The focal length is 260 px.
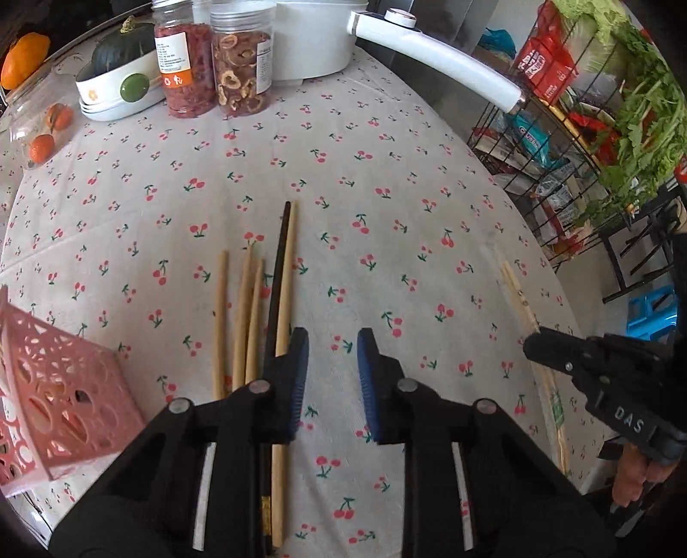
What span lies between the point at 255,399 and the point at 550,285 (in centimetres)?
27.9

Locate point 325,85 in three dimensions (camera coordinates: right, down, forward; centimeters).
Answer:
(-0.8, -23.1, 27.2)

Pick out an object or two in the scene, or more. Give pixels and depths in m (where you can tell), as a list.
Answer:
- pink perforated plastic basket (64, 386)
- matt woven cloth (386, 171): 0.223 m

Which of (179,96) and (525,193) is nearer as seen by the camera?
(179,96)

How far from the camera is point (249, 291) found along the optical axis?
0.521ft

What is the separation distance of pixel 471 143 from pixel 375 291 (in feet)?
1.278

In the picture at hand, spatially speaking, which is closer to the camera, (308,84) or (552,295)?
(552,295)

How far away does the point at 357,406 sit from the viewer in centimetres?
14.1

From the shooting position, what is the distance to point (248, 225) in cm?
17.9

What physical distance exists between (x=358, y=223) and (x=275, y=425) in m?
0.155

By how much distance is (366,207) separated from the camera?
20.3cm

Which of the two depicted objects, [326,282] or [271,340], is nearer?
[271,340]

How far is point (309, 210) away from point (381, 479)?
19.2 centimetres

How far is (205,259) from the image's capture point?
0.163 metres

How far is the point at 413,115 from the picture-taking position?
0.275 metres

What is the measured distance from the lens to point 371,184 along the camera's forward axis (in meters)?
0.214

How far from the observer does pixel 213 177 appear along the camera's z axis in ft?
0.622

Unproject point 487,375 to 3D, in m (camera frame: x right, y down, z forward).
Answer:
(0.115, 0.078, 0.159)
